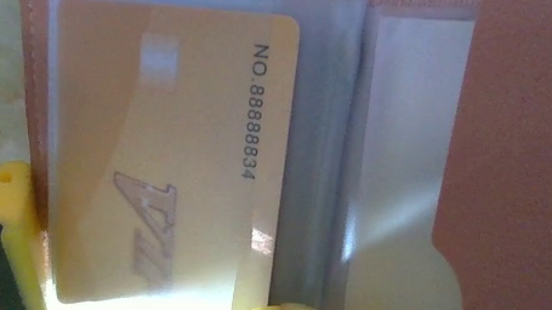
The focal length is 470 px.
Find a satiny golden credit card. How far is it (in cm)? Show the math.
Position in the image: (172, 97)
Endpoints: (146, 293), (178, 8)
Span in the image = √((178 − 146)² + (293 − 8)²) = 287 px
True span ≈ 6.1 cm
Depth = focal length × true span / span in the image = 470 × 6.1 / 287 = 10.0 cm
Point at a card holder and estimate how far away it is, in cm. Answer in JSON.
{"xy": [541, 228], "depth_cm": 7.5}
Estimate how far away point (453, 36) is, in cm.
7.6
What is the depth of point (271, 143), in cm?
8.8
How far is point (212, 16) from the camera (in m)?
0.09
